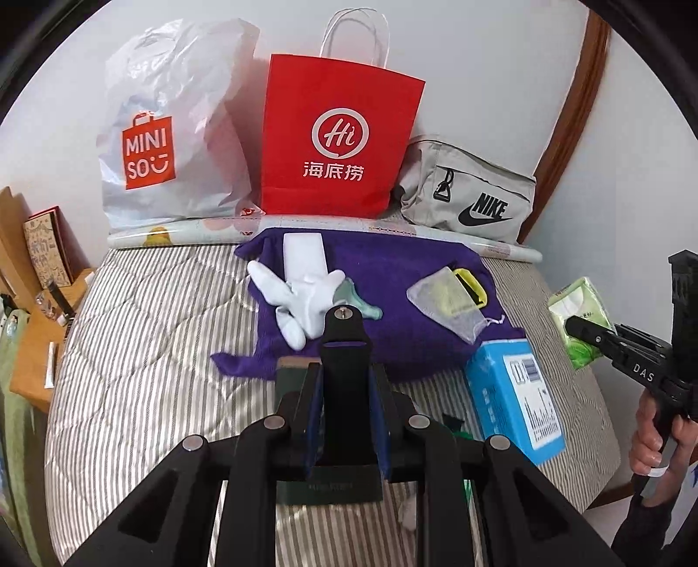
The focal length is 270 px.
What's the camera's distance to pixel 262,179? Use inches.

15.0 in.

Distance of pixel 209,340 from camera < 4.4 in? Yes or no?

No.

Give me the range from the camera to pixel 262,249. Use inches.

13.7 in.

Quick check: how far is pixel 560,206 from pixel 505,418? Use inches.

26.2 in.

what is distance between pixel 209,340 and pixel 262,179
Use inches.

10.4 in.

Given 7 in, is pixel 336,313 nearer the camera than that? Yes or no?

Yes.

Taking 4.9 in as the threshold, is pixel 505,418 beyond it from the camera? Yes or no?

Yes.

